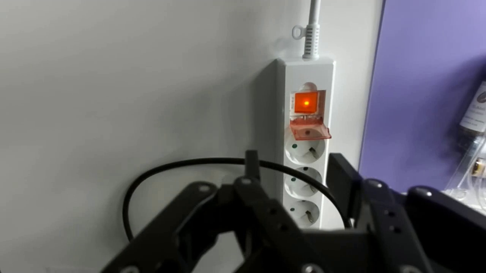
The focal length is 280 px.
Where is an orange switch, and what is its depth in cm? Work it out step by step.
Location: (306, 99)
Endpoints: (294, 102), (317, 102)
Apparent size = 317 - 294 = 23 px
Actual size: about 2.1 cm
Depth = focal length * actual size / apparent size = 280 * 2.1 / 23 = 25.6 cm
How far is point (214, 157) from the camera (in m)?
0.32
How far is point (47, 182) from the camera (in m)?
0.33
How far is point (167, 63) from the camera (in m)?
0.28
